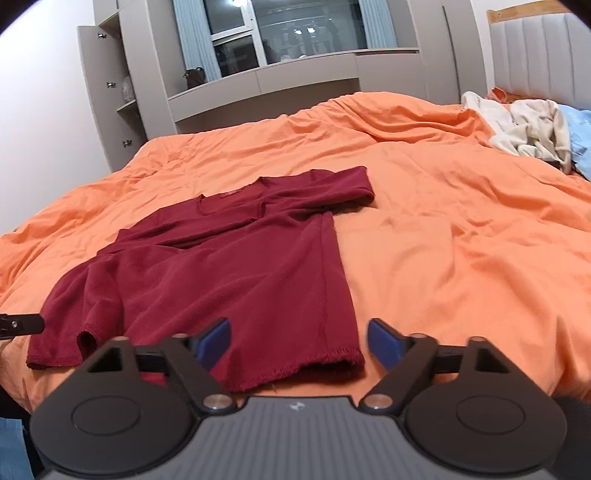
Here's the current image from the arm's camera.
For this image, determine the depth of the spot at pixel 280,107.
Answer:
1857 millimetres
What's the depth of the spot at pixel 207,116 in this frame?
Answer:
1877 millimetres
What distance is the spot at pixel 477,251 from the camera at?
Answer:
223 millimetres
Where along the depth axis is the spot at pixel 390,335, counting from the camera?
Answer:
106 millimetres
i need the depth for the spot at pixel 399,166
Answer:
558 millimetres
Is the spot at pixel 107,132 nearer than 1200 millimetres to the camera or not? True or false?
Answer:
False
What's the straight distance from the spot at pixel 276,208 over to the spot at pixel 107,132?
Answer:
2101 millimetres
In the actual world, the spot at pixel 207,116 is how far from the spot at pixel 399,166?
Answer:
1857 millimetres
